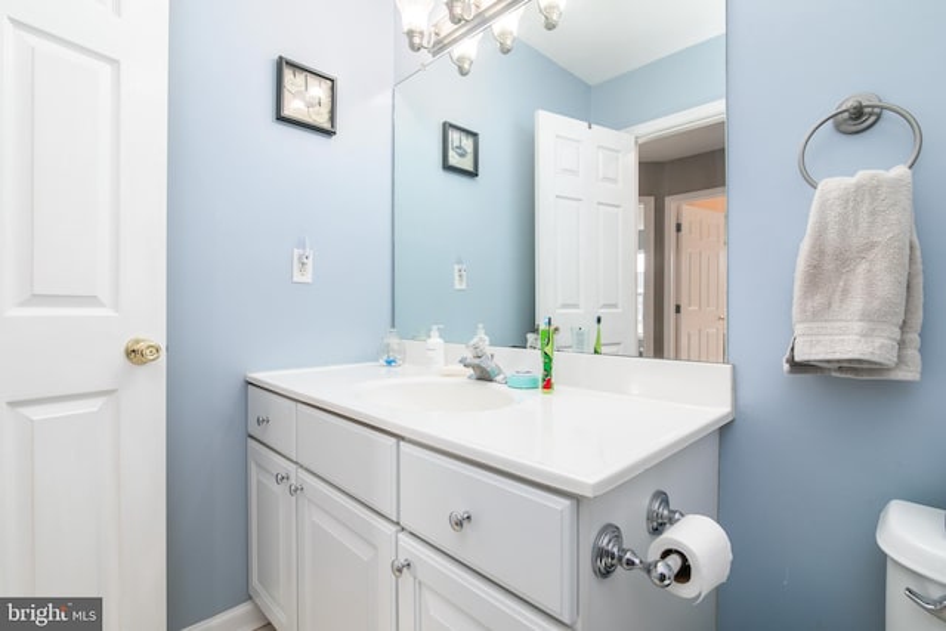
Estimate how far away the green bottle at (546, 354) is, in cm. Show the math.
Edges: (547, 316), (547, 391)
True span ≈ 20.6 cm
Span in pixels = 391 − 316 = 75 px
Focal length ≈ 450 px
Depth = focal length × true span ÷ span in pixels = 450 × 20.6 ÷ 75 = 123.6 cm
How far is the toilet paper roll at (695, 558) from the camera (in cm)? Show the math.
Edges: (666, 588), (729, 538)
True span ≈ 11.1 cm
Span in pixels = √((729 − 666)² + (588 − 538)²) = 80 px
Depth = focal length × true span ÷ span in pixels = 450 × 11.1 ÷ 80 = 62.4 cm
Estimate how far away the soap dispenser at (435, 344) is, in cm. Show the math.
Edges: (435, 324), (435, 369)
True span ≈ 16.3 cm
Span in pixels = 369 − 324 = 45 px
Depth = focal length × true span ÷ span in pixels = 450 × 16.3 ÷ 45 = 163.0 cm
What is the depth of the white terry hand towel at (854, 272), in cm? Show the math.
Edges: (862, 170), (854, 378)
True span ≈ 35.0 cm
Span in pixels = √((862 − 854)² + (378 − 170)²) = 208 px
Depth = focal length × true span ÷ span in pixels = 450 × 35.0 ÷ 208 = 75.7 cm
